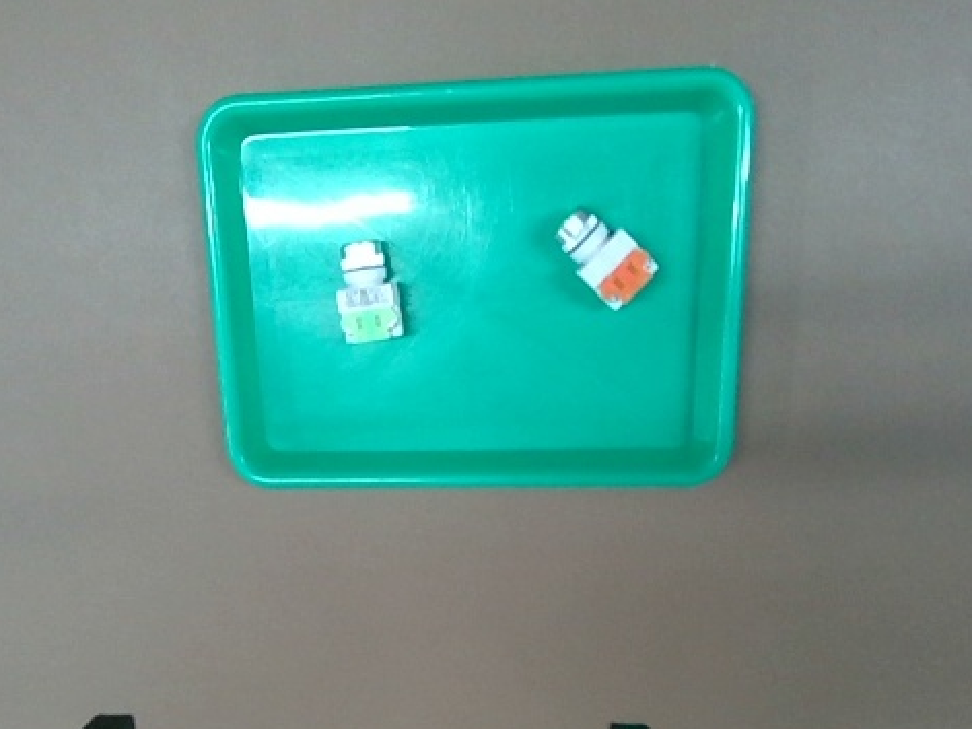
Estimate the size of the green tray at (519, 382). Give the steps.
Actual span ~ 33.6 cm
Edges: (211, 276), (742, 276)
Apparent span = 742 - 211 = 531 px
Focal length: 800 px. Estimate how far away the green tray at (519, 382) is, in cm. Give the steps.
Distance = focal length * actual span / apparent span = 800 * 33.6 / 531 = 50.6 cm
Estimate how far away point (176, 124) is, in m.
0.516
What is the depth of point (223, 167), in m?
0.508
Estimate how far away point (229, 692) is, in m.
0.626
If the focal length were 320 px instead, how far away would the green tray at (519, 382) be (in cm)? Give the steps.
Distance = focal length * actual span / apparent span = 320 * 33.6 / 531 = 20.2 cm
